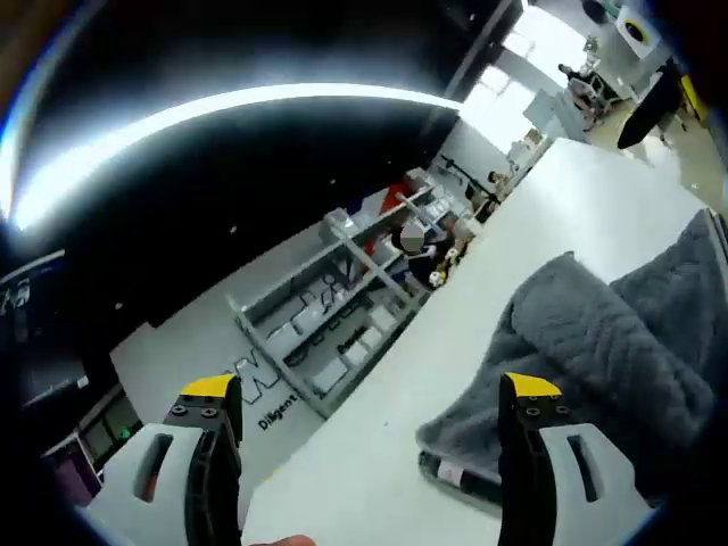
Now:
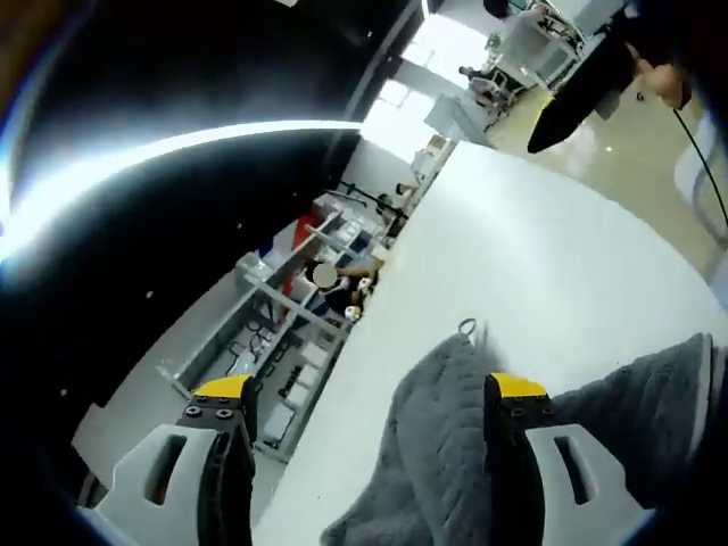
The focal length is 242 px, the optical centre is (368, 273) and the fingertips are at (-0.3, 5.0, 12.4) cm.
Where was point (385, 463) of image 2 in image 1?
[490, 364]
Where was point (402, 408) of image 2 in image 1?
[520, 304]
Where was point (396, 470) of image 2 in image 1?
[505, 365]
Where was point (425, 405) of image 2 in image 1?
[548, 293]
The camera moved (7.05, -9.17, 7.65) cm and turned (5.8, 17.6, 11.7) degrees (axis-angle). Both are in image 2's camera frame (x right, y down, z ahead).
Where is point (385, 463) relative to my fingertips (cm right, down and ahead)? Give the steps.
Match in image 1: (490, 364)
Lens distortion: too large to triangulate
Depth by eye ≈ 19.0 cm
Right of the camera ≈ 1.7 cm
Down from the camera ≈ 19.5 cm
From the fingertips = (right, down, depth) − fingertips = (1.7, 19.5, 19.0) − (-0.3, 5.0, 12.4) = (2.0, 14.5, 6.6) cm
Would closing now pinch that exact spot? no
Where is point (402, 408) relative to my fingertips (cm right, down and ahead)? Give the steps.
Match in image 1: (520, 304)
Lens distortion: too large to triangulate
Depth by eye ≈ 21.8 cm
Right of the camera ≈ 3.4 cm
Down from the camera ≈ 13.9 cm
From the fingertips = (right, down, depth) − fingertips = (3.4, 13.9, 21.8) − (-0.3, 5.0, 12.4) = (3.7, 8.9, 9.4) cm
Would closing now pinch that exact spot? no
